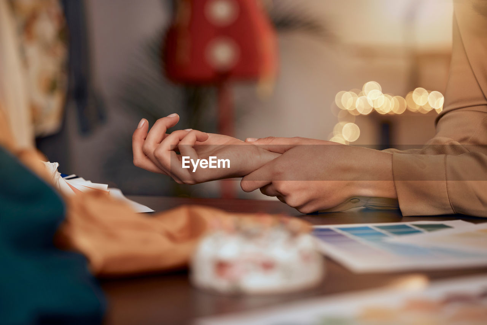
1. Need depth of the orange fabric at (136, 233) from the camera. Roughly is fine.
around 750 mm
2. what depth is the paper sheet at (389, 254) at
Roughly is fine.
around 814 mm
